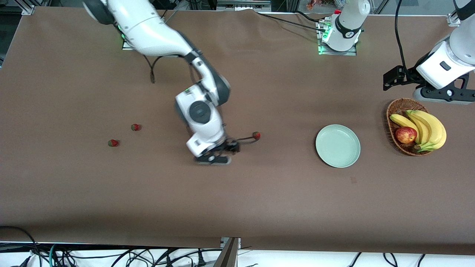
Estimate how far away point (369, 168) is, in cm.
105.5
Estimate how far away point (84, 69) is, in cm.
121.5
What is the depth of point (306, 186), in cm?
103.1
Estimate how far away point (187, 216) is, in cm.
99.6
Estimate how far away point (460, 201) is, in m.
1.016
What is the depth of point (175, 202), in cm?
100.8
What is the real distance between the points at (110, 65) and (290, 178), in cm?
104.4
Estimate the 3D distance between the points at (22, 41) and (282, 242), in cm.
163.9
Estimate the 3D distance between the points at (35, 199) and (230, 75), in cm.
100.7
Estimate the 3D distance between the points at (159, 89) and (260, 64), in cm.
51.8
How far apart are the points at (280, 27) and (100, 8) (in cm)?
89.7
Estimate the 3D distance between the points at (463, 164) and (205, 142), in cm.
113.8
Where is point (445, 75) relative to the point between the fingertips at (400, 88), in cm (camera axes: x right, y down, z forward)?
-5.1, 1.4, -20.7
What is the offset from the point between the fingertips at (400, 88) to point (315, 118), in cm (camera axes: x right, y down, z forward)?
-9.9, 5.5, 44.7
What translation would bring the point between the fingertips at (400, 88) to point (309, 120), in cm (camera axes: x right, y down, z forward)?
-12.7, 6.6, 44.7
